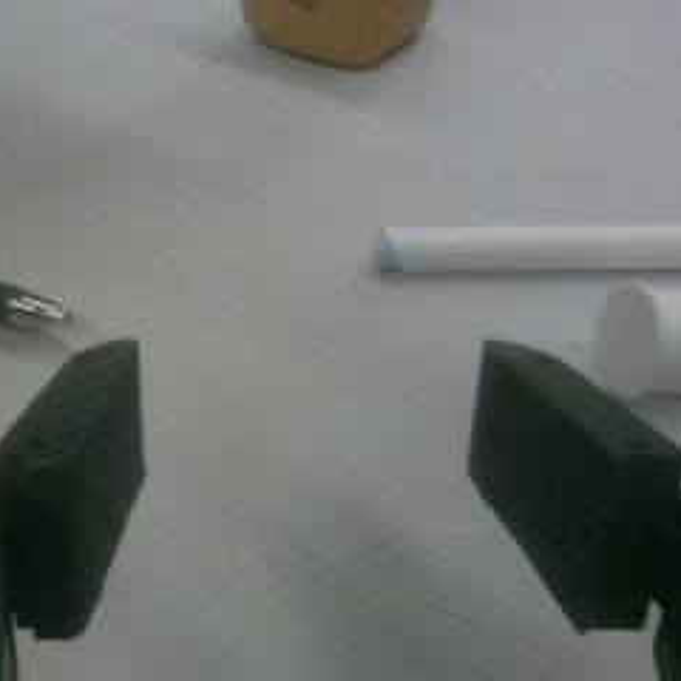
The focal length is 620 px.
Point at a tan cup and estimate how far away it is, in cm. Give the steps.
Pixel: (336, 32)
Opposite edges: (256, 34), (412, 34)
Span in pixels = 412 - 256 = 156 px
Actual span: about 6.8 cm
Depth = focal length * actual span / span in pixels = 620 * 6.8 / 156 = 27.0 cm
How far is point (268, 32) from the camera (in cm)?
27.3
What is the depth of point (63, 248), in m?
0.199
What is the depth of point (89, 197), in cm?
21.7
